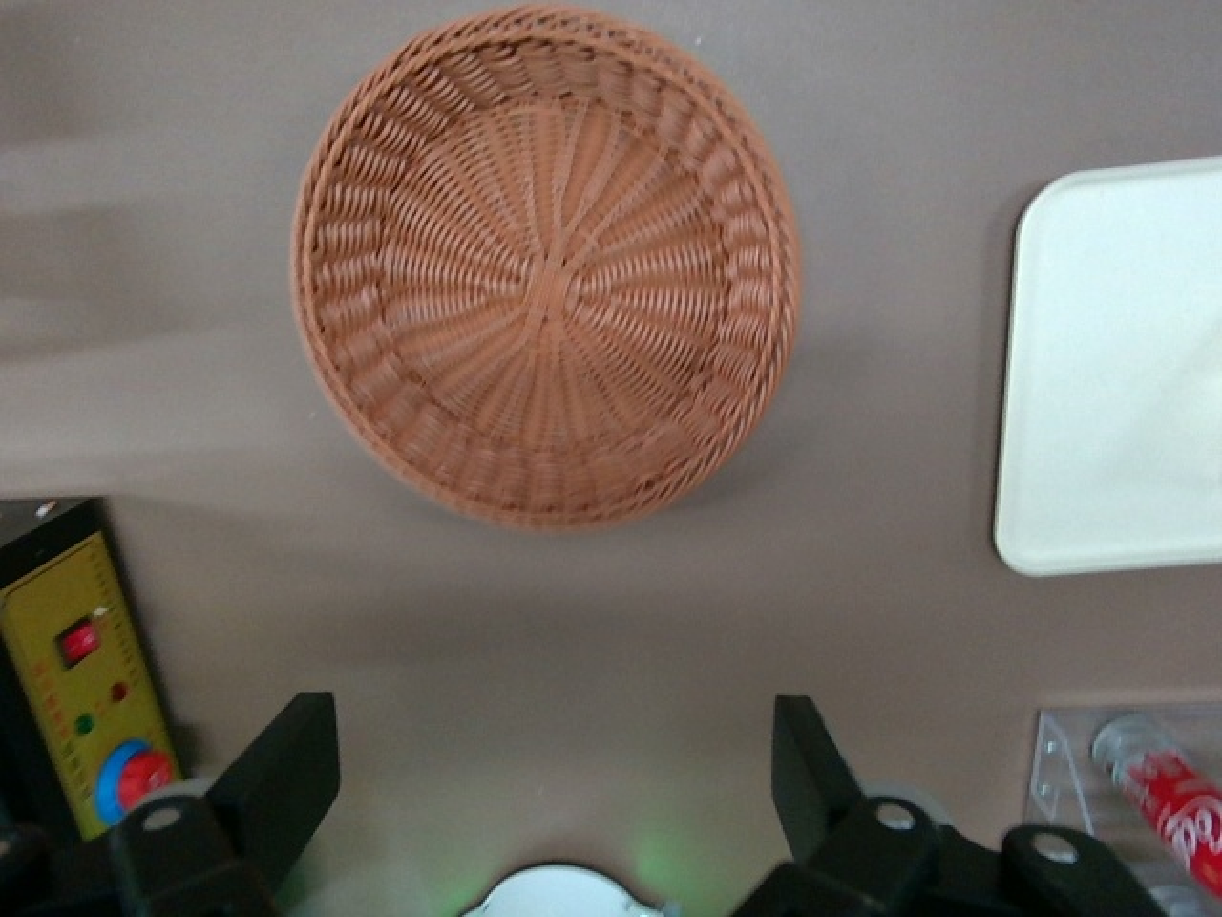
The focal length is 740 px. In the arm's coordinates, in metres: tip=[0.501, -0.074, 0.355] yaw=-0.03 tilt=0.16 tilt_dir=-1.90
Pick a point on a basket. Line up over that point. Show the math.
Basket: at (545, 268)
Where the gripper would land: (618, 385)
Offset right in the image ≈ -0.044 m
Offset up in the image ≈ 0.074 m
Image right, in the arm's axes = (cos(yaw), sin(yaw)) = (cos(-0.03), sin(-0.03)) = (1.000, -0.030)
Image up, in the arm's axes = (-sin(yaw), cos(yaw)) = (0.030, 1.000)
Move = offset right × image right + offset up × image up = -0.044 × (1.000, -0.030) + 0.074 × (0.030, 1.000) = (-0.042, 0.075) m
New position = tip + move = (0.501, -0.074) + (-0.042, 0.075) = (0.459, 0.001) m
Distance to move = √((-0.042)² + 0.075²) = 0.086 m
Already lined up (within 0.02 m)? 0.086 ≥ 0.02, so no
